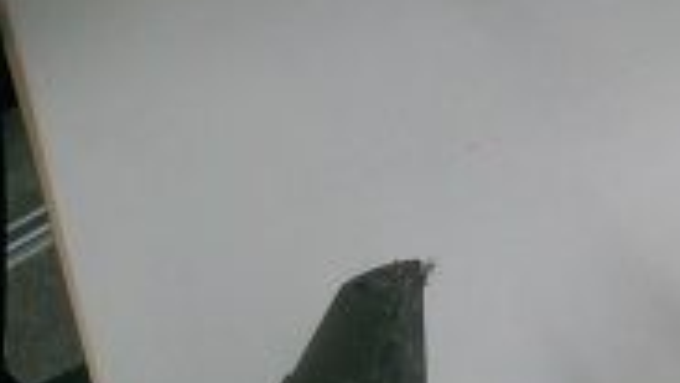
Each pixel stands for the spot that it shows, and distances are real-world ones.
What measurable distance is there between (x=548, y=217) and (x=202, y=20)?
0.490 ft

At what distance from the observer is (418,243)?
0.634 ft

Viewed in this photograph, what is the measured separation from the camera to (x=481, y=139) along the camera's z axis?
205 millimetres

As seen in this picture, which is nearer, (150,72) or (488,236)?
(488,236)

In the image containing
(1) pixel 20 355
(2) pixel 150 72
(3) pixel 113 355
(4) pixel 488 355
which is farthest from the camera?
(1) pixel 20 355

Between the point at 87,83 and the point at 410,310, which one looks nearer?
the point at 410,310

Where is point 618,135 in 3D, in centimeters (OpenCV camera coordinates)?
(6.7, -1.4, 18.8)

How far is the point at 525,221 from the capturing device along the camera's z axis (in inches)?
7.24

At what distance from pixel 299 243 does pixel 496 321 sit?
0.194 ft

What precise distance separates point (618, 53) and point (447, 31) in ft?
0.171

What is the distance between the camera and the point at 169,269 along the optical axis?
0.727 ft

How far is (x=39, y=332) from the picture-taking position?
3.676 feet

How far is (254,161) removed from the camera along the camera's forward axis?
234 mm

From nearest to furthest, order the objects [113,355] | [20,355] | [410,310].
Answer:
[410,310] → [113,355] → [20,355]

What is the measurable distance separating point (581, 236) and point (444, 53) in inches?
3.04

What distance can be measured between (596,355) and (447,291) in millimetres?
39

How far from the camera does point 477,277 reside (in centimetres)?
18.0

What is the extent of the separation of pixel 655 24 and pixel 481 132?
5.4 cm

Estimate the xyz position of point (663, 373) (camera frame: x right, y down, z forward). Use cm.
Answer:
(6.3, 3.5, 14.7)

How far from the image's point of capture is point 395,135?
0.218m

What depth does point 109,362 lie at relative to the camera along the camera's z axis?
0.688ft

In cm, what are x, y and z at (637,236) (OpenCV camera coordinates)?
(6.5, 0.9, 16.9)

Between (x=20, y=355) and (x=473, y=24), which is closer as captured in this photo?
(x=473, y=24)
